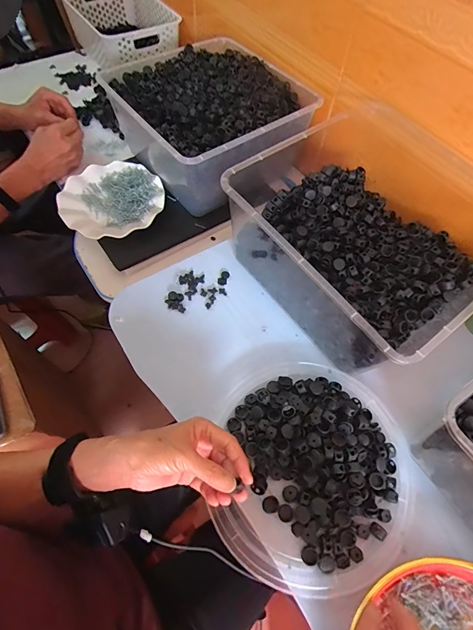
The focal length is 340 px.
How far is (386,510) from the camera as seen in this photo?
378 mm

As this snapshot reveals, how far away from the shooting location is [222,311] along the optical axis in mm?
491

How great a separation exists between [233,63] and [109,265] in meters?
0.44

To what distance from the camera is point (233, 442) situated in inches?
13.61

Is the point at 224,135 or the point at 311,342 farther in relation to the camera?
the point at 224,135

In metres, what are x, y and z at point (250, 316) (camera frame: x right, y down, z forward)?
(0.020, 0.002, 0.492)

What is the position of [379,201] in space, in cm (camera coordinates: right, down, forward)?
(22.8, -18.2, 55.1)

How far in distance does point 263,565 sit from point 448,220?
0.53 metres

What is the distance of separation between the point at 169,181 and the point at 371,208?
364mm

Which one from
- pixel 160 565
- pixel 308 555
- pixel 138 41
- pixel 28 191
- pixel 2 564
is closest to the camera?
pixel 2 564

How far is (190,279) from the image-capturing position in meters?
0.50

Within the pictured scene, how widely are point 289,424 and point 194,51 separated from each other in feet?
2.29

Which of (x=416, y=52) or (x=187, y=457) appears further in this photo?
(x=416, y=52)

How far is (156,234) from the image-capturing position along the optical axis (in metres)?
0.59

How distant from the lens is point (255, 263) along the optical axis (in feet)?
1.70

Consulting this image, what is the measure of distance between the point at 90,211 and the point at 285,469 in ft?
1.72

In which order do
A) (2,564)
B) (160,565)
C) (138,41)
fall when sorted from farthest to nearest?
(138,41), (160,565), (2,564)

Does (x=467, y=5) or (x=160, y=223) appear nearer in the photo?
(x=467, y=5)

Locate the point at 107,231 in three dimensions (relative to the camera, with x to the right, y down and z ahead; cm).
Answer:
(-22.1, -14.4, 59.0)

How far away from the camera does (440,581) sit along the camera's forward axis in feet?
1.15

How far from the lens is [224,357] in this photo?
0.46 m

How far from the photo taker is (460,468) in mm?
360

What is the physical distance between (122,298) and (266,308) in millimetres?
204
